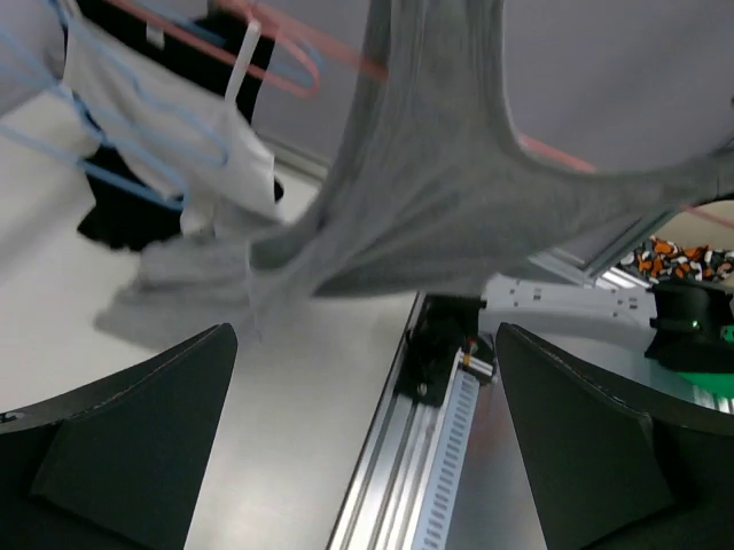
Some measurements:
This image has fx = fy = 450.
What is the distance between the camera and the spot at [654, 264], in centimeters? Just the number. 124.0
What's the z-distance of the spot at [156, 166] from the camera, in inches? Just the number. 23.5
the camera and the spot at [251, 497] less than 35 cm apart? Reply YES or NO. NO
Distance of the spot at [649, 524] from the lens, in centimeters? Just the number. 7.1
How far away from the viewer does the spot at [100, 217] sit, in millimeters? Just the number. 623
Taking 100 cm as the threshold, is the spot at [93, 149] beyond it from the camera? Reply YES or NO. NO
